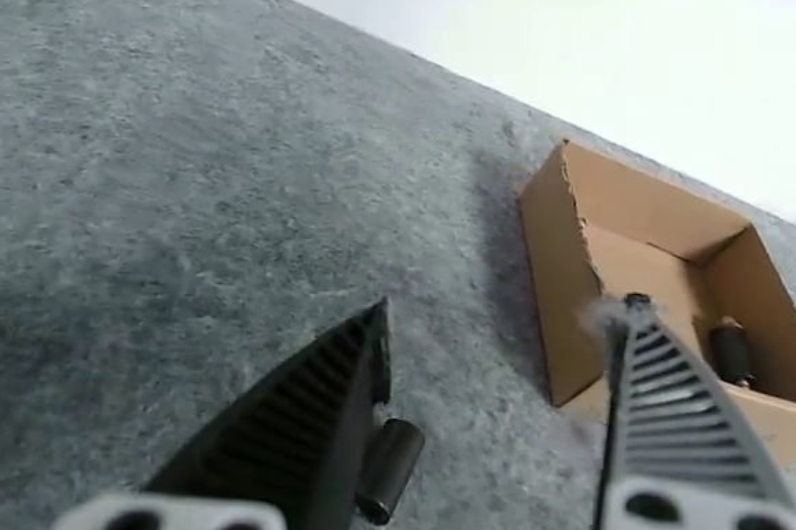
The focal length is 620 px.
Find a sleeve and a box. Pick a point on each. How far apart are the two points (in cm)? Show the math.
Sleeve: at (385, 467), depth: about 21.7 cm
Box: at (565, 271), depth: about 31.2 cm
Offset across the image: about 10.5 cm
Depth offset = 31.2 - 21.7 = 9.5 cm
Distance = sqrt(offset across the image^2 + depth offset^2) = sqrt(10.5^2 + 9.5^2) = 14.2 cm
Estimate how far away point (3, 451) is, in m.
0.180
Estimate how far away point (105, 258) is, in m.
0.235
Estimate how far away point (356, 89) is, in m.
0.389
